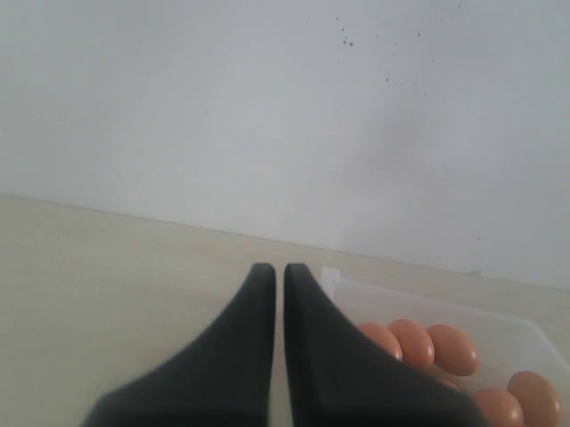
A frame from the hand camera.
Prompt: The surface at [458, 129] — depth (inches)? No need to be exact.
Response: 21 inches

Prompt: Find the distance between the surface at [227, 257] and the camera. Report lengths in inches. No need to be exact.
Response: 24 inches

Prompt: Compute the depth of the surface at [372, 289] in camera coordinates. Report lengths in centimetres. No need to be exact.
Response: 50 centimetres

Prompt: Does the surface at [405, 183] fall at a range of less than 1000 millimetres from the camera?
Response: yep

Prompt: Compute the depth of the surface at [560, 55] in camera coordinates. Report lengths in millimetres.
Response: 499 millimetres

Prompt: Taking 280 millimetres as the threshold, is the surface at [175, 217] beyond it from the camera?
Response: yep

